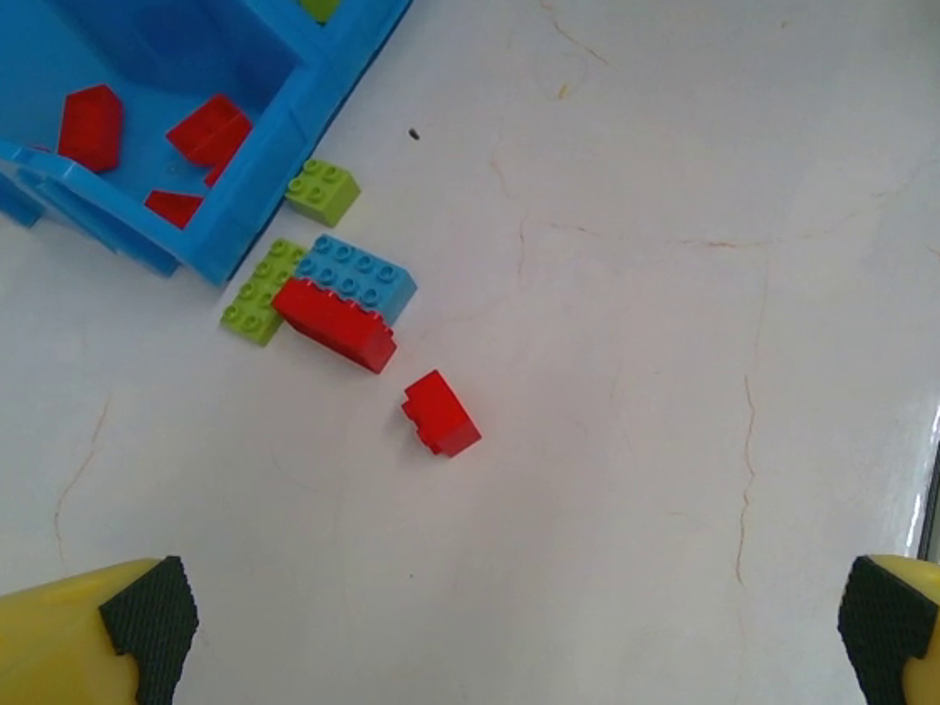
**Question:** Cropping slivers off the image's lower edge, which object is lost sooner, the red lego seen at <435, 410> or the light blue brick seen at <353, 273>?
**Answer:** the red lego

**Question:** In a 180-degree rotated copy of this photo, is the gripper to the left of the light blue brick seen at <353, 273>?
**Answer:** yes

